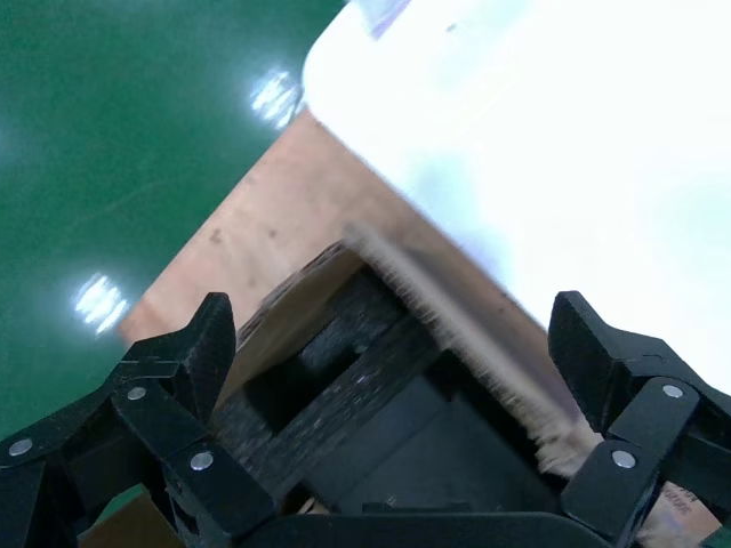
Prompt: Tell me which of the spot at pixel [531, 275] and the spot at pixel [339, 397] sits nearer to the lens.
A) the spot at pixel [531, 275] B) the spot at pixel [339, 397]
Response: B)

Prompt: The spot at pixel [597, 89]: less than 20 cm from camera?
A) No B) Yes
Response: A)

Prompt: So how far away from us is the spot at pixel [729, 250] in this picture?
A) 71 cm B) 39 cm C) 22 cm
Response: B)

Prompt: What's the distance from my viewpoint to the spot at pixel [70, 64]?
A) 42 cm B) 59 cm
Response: A)

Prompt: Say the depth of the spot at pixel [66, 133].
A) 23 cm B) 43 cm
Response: B)

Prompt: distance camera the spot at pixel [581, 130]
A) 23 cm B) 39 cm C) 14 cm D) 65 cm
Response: B)

